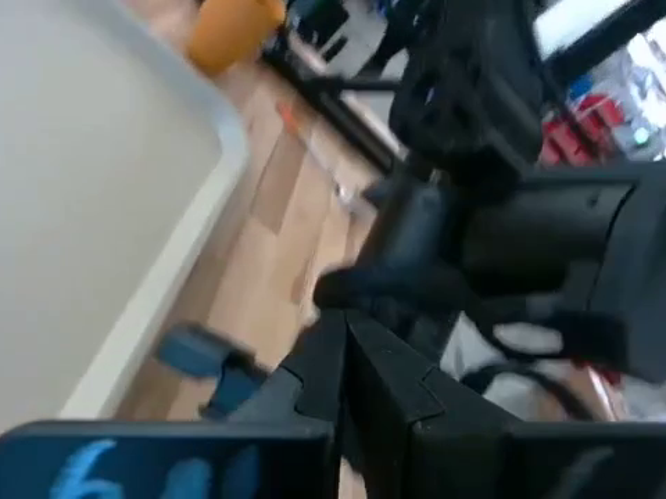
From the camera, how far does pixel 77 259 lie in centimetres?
28.0

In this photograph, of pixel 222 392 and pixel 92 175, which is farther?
pixel 92 175

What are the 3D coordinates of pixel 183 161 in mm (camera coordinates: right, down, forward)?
(-137, -81, 405)

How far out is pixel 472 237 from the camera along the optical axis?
191 millimetres

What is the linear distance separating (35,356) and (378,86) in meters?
0.560

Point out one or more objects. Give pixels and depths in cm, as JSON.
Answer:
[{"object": "orange cup", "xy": [235, 28], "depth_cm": 47.9}]

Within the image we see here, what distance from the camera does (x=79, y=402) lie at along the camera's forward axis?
0.759 feet

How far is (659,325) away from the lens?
6.34 inches

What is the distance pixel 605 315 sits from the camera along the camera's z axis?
0.496 feet

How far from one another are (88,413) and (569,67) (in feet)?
2.242

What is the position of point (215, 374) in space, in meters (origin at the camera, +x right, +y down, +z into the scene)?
(-0.054, 0.058, 0.202)

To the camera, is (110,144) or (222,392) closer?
(222,392)

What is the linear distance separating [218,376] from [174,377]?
10.6 centimetres

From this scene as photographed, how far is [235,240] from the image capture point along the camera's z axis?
40.5 centimetres

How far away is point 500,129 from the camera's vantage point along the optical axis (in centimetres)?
20.1

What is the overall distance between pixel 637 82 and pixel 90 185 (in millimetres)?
6021

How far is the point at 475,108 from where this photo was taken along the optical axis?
20.0 cm
